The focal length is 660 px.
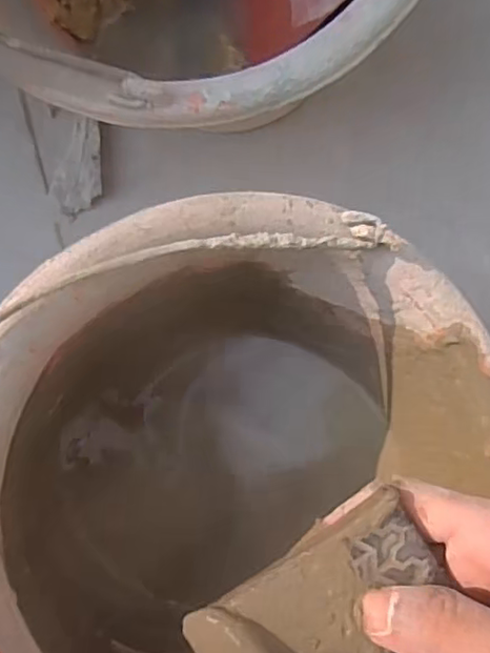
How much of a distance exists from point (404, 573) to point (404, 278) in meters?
0.13

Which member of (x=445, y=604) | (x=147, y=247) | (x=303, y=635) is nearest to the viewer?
(x=445, y=604)

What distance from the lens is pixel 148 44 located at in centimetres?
41.5

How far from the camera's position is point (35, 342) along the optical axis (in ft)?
0.74

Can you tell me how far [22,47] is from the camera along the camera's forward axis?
0.985ft

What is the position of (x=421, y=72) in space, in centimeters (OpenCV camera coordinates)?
(11.8, -16.8, 44.3)

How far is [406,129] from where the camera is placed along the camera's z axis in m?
0.44

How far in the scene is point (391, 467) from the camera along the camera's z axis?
0.35 meters

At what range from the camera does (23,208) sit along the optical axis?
18.65 inches

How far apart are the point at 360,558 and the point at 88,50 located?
0.34 meters

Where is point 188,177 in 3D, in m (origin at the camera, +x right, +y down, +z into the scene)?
(-0.037, -0.099, 0.450)

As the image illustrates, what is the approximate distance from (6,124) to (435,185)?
0.992ft

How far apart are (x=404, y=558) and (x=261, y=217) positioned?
139 mm

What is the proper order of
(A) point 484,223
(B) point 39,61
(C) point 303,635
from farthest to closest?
(A) point 484,223 → (B) point 39,61 → (C) point 303,635

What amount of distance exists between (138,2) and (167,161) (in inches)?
3.74

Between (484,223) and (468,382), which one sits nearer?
(468,382)

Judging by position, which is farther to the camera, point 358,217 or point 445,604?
point 358,217

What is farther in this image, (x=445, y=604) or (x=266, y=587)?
(x=266, y=587)

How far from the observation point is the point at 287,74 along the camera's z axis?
0.29m

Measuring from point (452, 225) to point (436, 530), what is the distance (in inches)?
10.03

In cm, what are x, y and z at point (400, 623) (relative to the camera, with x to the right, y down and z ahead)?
(5.0, 9.6, 20.5)

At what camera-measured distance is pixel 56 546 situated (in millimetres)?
328

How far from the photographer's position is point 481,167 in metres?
0.43
